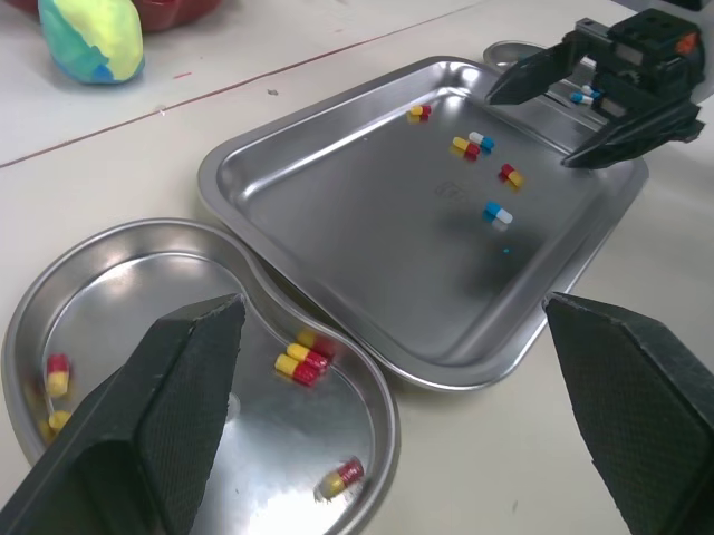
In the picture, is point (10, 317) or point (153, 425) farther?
point (10, 317)

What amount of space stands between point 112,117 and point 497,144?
29.6 centimetres

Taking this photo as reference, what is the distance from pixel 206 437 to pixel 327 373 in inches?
5.06

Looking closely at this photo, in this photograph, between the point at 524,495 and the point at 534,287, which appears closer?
the point at 524,495

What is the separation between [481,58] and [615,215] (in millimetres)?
260

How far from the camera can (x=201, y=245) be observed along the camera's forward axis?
23.1 centimetres

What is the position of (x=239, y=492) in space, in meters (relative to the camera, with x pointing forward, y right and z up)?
(0.171, -0.047, -0.088)

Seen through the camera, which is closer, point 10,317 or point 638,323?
point 638,323

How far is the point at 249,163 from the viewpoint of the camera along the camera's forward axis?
10.82 inches

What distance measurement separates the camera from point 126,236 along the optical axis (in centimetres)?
21.9

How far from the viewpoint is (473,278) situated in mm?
267

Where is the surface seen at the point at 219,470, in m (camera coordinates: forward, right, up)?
(0.175, -0.056, -0.081)

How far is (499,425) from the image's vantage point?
0.666 feet

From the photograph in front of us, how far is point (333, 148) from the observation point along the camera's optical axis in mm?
324

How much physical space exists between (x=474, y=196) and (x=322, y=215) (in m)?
0.115

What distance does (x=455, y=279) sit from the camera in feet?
0.865

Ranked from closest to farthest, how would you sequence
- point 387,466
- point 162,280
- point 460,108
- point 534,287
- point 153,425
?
point 153,425, point 387,466, point 162,280, point 534,287, point 460,108

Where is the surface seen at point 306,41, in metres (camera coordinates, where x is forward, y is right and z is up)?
(0.421, -0.052, 0.220)

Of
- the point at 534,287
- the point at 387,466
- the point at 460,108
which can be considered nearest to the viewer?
the point at 387,466

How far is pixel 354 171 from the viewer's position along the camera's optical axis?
1.028ft

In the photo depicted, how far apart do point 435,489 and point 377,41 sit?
0.422m

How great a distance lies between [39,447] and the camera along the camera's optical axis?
5.87 inches
